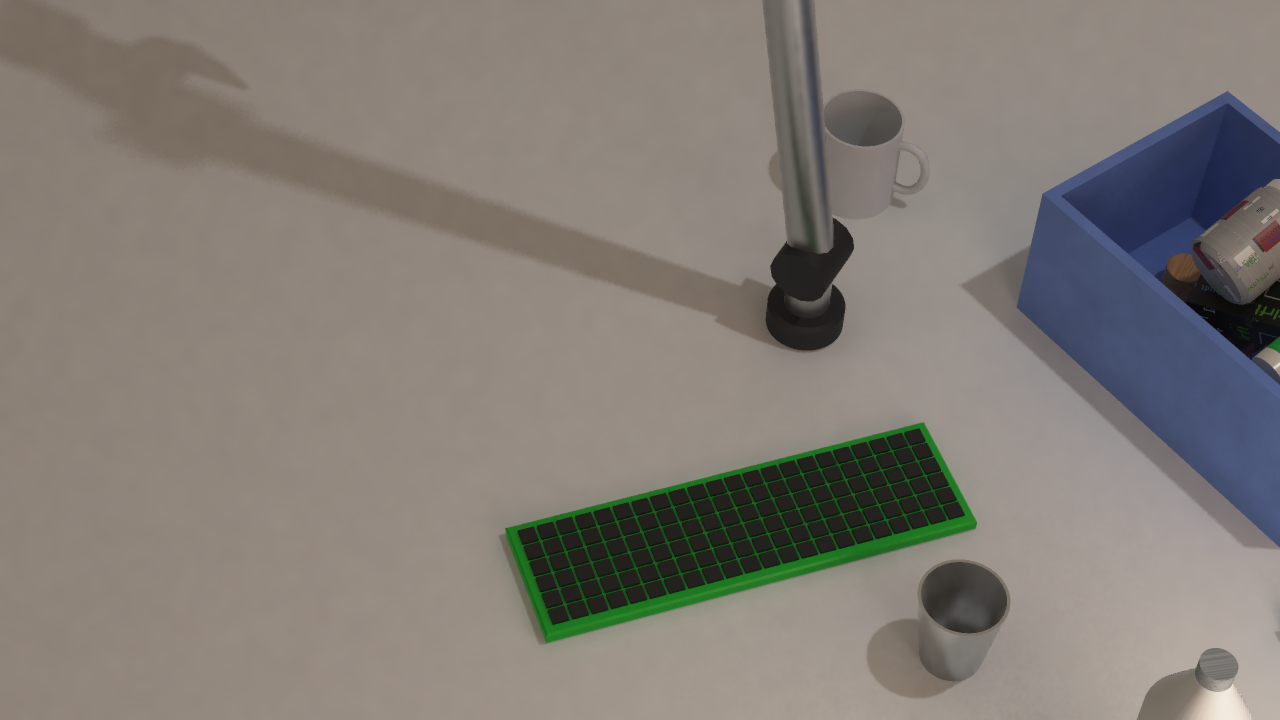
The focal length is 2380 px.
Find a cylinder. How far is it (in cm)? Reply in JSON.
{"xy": [1181, 275], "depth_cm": 247.1}
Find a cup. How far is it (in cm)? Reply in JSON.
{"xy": [961, 611], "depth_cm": 219.5}
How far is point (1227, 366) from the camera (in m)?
2.231
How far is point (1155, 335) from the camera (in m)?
2.303
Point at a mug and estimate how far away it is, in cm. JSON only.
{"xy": [866, 153], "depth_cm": 248.1}
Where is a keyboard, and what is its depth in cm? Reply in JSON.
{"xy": [736, 531], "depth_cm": 226.2}
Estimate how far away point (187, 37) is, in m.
2.710
